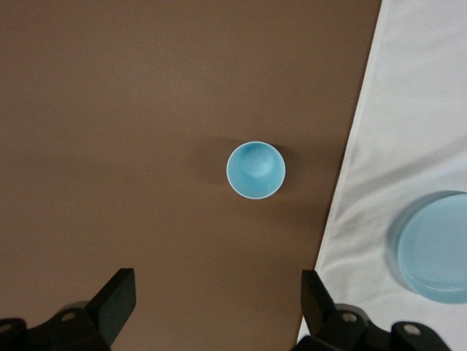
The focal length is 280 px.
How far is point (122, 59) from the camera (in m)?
0.43
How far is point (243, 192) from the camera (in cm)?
39.6
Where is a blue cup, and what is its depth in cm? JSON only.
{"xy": [255, 170], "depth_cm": 43.9}
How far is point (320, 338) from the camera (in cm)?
8.8
